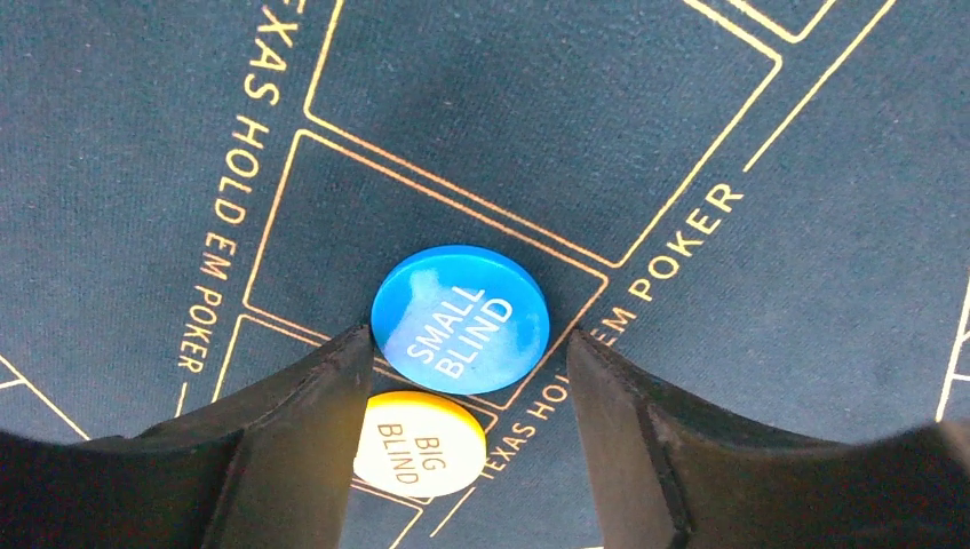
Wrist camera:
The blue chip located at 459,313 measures 50 mm across.
